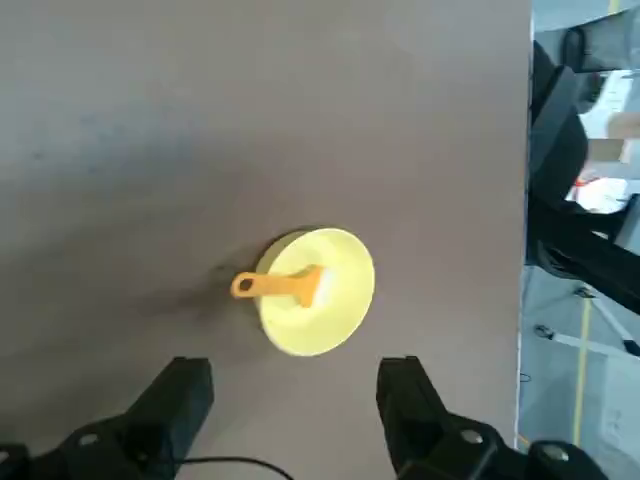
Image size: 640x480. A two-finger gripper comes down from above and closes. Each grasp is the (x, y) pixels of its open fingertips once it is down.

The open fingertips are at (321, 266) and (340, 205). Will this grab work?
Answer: Yes

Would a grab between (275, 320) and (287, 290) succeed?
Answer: No

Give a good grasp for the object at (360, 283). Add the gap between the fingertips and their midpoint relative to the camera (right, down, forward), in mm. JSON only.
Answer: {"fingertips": [[266, 345], [297, 265]], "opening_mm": 81, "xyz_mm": [-38, 57, 361]}

